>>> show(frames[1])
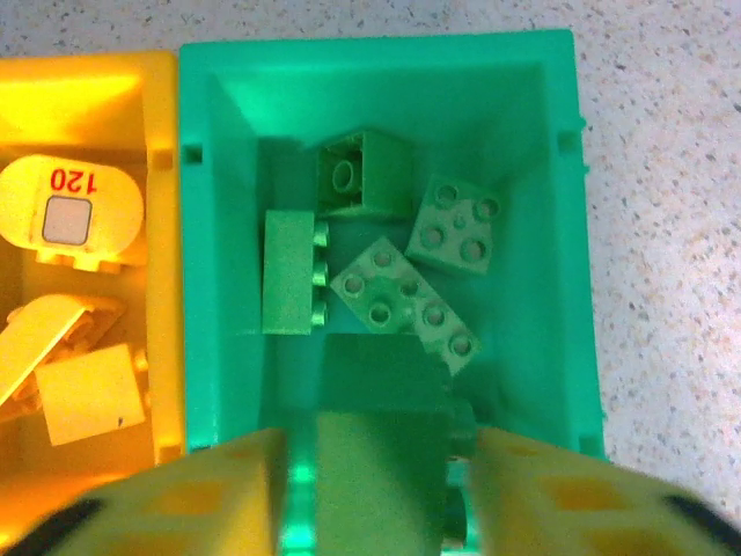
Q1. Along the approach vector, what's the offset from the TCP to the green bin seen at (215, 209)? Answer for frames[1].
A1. Around 62mm.

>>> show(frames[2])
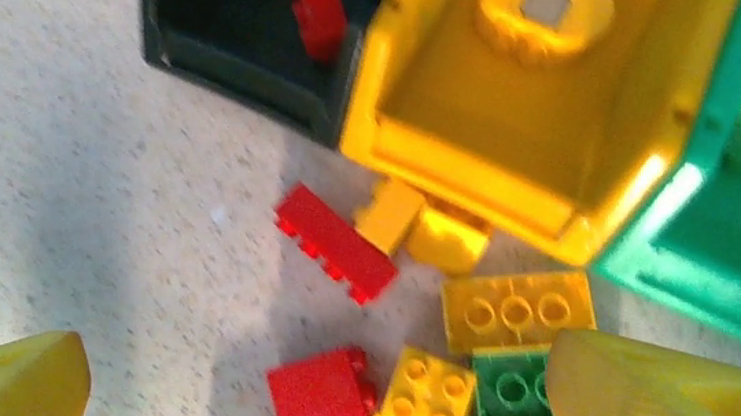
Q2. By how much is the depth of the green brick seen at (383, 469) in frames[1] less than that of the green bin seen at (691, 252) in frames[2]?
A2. 135mm.

